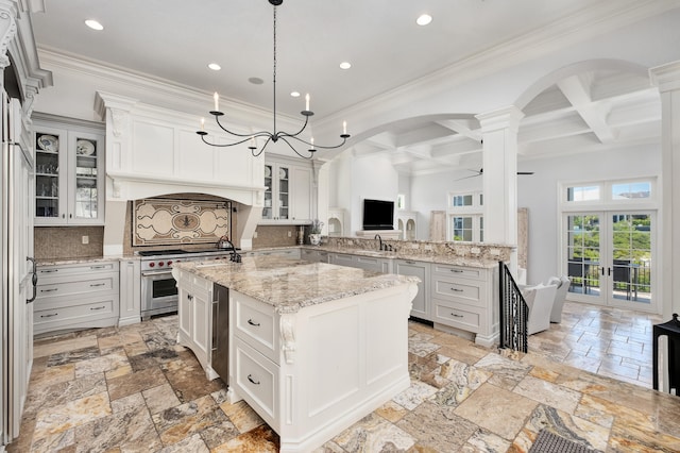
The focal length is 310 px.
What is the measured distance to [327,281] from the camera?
2.22 metres

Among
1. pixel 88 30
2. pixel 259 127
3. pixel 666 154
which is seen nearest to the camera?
pixel 666 154

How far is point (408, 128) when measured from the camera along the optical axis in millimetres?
6359

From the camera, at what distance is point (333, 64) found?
3850 millimetres

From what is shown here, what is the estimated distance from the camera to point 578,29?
117 inches

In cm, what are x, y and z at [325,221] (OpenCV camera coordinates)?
(-30, -10, 648)

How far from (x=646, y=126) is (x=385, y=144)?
476 cm

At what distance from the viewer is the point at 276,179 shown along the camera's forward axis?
571 centimetres

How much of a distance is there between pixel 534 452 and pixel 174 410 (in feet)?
7.46

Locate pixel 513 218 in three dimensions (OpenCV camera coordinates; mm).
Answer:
(2031, -93, 3641)

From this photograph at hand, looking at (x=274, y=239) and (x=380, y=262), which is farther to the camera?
(x=274, y=239)

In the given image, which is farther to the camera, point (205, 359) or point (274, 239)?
point (274, 239)

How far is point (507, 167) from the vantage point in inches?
140

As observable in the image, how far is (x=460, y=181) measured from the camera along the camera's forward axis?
8.84 metres

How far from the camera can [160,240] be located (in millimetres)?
4691

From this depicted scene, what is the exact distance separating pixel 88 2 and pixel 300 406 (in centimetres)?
375

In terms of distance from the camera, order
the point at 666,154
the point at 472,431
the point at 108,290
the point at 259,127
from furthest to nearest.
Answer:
the point at 259,127 > the point at 108,290 > the point at 666,154 > the point at 472,431

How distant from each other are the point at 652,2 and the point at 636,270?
5601 millimetres

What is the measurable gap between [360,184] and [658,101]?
5.36 m

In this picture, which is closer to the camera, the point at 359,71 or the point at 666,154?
the point at 666,154

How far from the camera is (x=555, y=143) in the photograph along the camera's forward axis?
6.91 metres

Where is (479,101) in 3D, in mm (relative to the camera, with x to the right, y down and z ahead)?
(1688, -1508, 3762)

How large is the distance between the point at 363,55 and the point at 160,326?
4.10 metres
